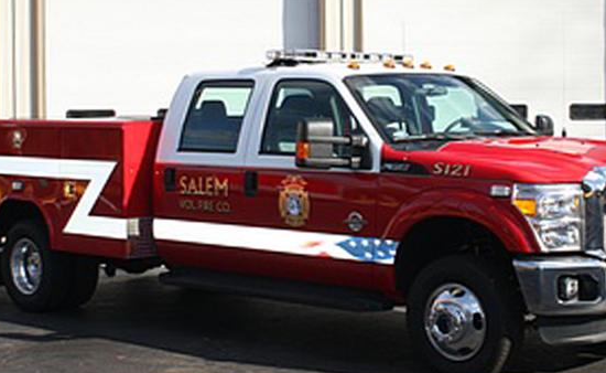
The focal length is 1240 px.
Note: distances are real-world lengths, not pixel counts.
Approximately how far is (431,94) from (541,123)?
3.36ft

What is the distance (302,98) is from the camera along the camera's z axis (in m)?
8.65

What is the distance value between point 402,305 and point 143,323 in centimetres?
262

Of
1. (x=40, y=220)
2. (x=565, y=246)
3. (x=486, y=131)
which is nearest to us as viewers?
(x=565, y=246)

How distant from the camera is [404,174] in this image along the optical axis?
25.5 feet

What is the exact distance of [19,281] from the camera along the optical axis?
10.5m

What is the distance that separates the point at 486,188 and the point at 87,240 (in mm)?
3705

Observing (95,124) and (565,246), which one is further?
(95,124)

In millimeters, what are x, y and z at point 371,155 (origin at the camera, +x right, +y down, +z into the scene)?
(446, -203, 7984)

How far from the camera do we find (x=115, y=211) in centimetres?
948

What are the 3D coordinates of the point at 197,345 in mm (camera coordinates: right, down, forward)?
(-759, 1149, 8937)

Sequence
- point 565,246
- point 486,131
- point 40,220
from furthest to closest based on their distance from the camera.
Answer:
1. point 40,220
2. point 486,131
3. point 565,246

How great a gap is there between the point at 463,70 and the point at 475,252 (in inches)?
345

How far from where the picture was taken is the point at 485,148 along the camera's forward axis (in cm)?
771

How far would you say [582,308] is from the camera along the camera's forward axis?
7.13 meters

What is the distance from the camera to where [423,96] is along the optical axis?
8.61 metres

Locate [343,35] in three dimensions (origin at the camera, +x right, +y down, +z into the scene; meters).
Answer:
(0.52, -1.96, 16.09)

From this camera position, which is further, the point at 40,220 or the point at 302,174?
the point at 40,220

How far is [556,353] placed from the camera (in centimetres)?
846

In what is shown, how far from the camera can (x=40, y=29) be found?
1661cm

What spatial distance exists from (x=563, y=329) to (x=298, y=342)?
2.36 meters

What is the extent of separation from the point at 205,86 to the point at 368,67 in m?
1.32

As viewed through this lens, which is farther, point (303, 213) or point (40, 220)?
point (40, 220)
